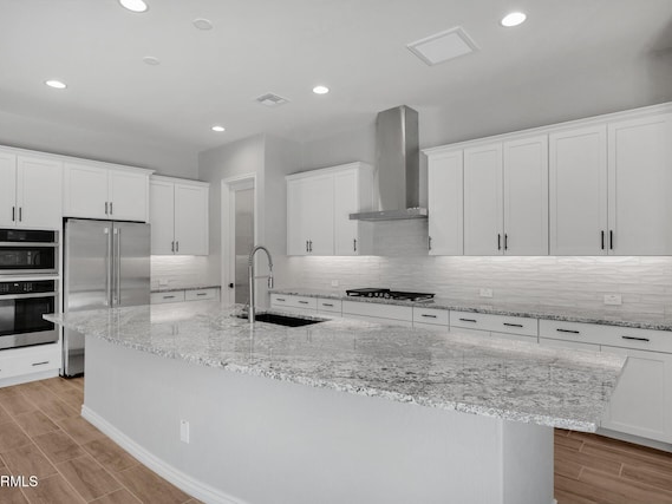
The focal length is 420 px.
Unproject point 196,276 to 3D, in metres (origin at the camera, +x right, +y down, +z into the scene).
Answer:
(-2.03, 0.36, 6.14)

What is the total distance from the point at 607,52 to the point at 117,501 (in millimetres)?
4405

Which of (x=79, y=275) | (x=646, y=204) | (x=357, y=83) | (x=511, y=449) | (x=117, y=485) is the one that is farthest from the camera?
(x=79, y=275)

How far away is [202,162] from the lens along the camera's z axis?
6.32m

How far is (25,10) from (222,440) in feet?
9.38

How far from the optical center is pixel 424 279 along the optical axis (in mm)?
4541

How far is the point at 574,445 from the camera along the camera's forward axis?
9.69 ft

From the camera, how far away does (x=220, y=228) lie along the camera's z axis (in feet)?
19.6

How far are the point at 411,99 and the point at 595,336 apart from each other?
105 inches

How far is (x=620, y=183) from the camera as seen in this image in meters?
3.15

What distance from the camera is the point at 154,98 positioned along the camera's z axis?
4.12 meters

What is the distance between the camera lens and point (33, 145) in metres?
4.77

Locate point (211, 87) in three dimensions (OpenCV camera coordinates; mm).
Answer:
(-1140, -1508, 3877)

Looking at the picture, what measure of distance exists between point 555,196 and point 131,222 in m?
4.55

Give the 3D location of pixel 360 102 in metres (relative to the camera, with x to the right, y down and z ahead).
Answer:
(0.25, -1.51, 4.27)

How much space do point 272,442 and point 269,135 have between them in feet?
13.7

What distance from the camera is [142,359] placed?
267cm

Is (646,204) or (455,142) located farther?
(455,142)

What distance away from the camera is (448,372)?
1.49 meters

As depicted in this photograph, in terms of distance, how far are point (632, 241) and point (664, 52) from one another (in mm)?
1458

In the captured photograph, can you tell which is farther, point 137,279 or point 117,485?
point 137,279

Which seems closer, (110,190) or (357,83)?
(357,83)

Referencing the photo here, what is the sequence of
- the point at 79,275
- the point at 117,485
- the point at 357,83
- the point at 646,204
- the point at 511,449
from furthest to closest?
the point at 79,275 > the point at 357,83 > the point at 646,204 > the point at 117,485 > the point at 511,449
